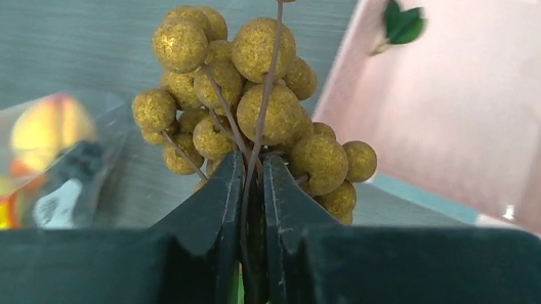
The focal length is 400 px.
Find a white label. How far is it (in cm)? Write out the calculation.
Position in the image: (53, 209)
Endpoints: (39, 199), (73, 207)
Size in the image = sqrt((73 - 39)^2 + (207 - 199)^2) = 35 px
True size: about 3.4 cm
Depth = focal length * true size / size in the image = 400 * 3.4 / 35 = 38.9 cm
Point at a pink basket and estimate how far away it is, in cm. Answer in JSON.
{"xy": [474, 112], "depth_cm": 38.5}
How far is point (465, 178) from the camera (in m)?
0.374
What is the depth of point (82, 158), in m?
0.437
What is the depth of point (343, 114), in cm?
41.7
